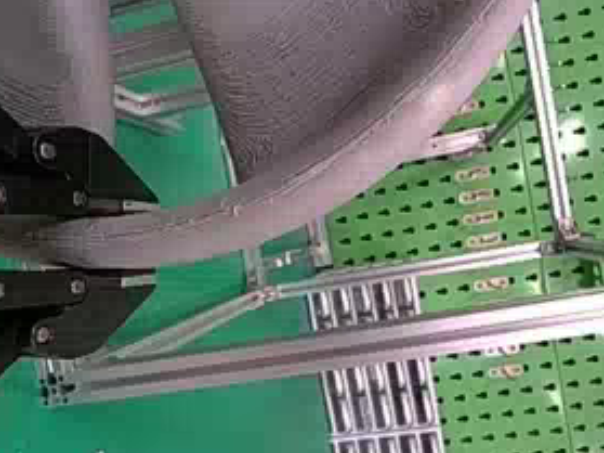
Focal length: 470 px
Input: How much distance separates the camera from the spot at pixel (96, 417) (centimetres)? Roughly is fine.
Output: about 34 centimetres
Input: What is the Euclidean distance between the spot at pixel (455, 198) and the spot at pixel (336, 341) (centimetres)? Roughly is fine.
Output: about 85 centimetres
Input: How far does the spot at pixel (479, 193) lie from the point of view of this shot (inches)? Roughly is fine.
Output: about 40 inches
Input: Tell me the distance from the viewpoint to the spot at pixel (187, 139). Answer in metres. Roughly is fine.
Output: about 0.59 metres
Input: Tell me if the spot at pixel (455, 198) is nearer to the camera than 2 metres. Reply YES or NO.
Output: YES
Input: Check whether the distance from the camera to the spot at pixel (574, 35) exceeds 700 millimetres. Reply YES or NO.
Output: YES
